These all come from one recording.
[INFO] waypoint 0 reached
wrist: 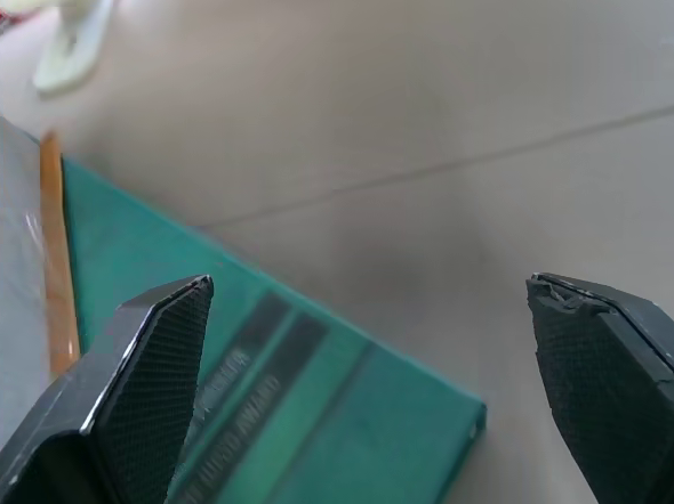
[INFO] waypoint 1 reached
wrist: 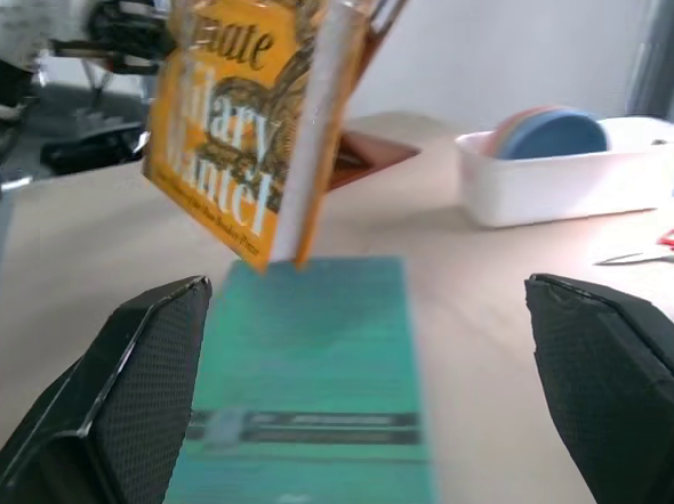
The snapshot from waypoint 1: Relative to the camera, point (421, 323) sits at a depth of 0.38 m.
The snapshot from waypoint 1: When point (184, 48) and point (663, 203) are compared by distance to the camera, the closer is point (184, 48).
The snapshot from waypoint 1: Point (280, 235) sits 0.26 m from the camera.
